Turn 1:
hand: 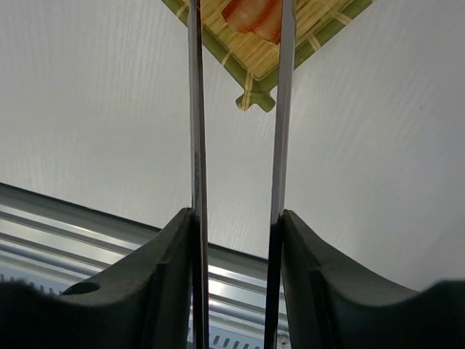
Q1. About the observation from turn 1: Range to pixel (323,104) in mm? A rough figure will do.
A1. 250 mm.

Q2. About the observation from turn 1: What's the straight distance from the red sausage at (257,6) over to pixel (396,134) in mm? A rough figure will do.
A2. 130 mm.

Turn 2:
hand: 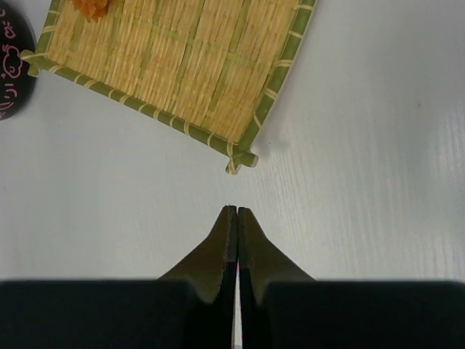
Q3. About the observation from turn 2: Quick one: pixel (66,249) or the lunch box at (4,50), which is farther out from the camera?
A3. Pixel (66,249).

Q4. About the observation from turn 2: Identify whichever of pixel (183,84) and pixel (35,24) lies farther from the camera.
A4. Pixel (35,24).

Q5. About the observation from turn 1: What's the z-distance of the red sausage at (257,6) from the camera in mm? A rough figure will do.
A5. 207 mm.

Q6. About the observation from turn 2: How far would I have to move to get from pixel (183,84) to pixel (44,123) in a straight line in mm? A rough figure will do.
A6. 166 mm.

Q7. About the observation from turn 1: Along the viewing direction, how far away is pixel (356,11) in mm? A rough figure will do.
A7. 207 mm.

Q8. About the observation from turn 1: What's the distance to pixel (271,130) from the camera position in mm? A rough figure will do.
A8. 267 mm.

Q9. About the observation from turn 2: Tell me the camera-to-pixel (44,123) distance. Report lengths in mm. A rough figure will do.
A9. 355 mm.

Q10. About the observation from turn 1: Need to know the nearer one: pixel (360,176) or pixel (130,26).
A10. Pixel (130,26).

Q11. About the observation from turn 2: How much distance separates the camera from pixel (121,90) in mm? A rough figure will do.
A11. 297 mm.

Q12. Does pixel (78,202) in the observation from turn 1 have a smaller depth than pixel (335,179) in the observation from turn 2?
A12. No.

